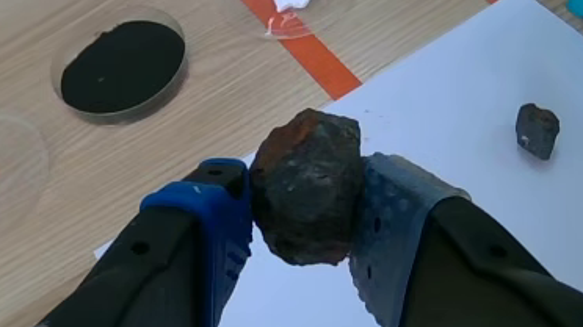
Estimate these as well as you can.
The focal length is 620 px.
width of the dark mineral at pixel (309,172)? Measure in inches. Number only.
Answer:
0.9
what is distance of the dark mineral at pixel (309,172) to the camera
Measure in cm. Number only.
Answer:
12.4
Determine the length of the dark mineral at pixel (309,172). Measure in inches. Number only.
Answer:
1.3
